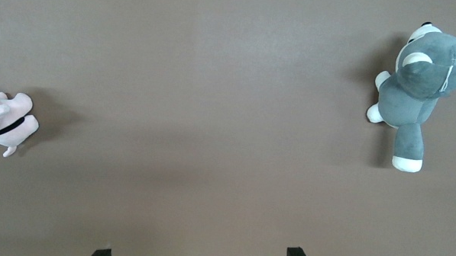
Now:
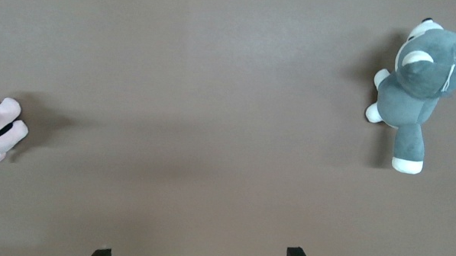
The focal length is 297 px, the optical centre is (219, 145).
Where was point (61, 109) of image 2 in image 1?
[71, 105]
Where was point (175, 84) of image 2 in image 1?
[182, 83]
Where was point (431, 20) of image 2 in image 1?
[430, 24]
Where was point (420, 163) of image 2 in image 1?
[420, 161]
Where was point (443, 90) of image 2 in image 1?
[441, 90]
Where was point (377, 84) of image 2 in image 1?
[378, 86]
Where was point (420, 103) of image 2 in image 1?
[420, 103]
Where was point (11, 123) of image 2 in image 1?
[22, 117]
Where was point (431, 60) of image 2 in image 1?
[430, 61]
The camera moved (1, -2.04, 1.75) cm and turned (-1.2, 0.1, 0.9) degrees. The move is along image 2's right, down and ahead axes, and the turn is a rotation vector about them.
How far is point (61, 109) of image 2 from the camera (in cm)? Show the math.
Same point in image 1: (71, 105)
Lens distortion: small
With the camera's turn undone = (71, 105) rotated by (1.2, -0.1, -0.9) degrees = (69, 101)
Disparity in x = 69 − 61 = 8 px, too small to triangulate
Depth by eye ≈ 64.3 cm
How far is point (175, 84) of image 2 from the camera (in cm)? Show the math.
Same point in image 1: (182, 83)
Lens distortion: small
With the camera's turn undone = (182, 83) rotated by (1.2, -0.1, -0.9) degrees = (180, 77)
Disparity in y = 77 − 84 = -7 px, too small to triangulate
Depth by eye ≈ 62.8 cm
